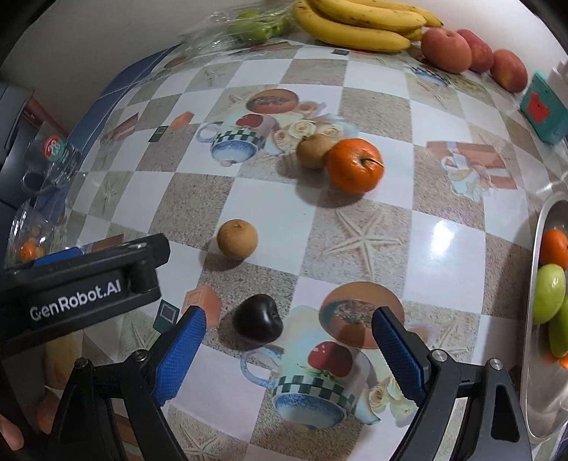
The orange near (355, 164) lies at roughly 12.6 cm from the camera.
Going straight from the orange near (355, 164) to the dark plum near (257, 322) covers 10.5 cm.
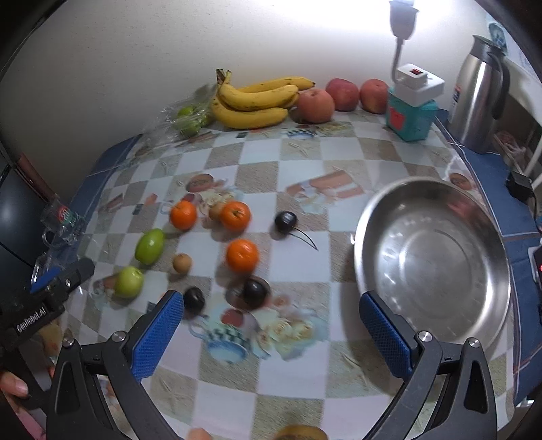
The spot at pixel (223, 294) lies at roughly 22.4 cm from the camera.
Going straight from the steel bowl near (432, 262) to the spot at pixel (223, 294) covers 25.2 cm.
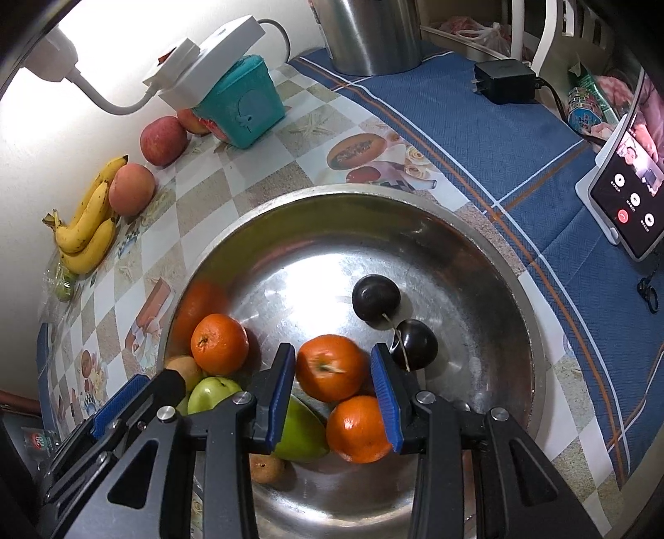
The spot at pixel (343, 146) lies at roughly 19.8 cm from the camera.
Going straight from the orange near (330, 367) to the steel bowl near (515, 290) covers 10.0 cm.
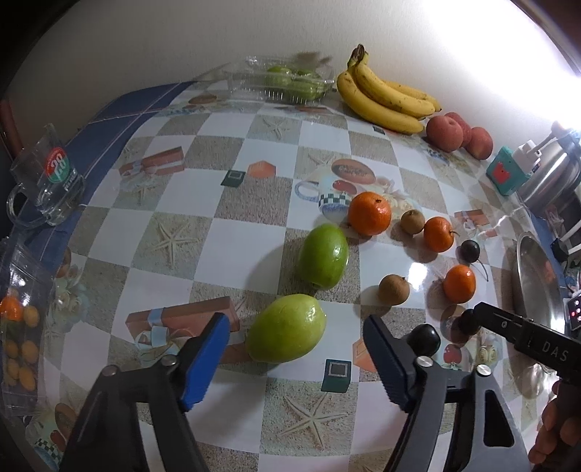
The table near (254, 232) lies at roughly 19.0 cm from the camera.
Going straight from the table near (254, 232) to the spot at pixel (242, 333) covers 8.5 cm.
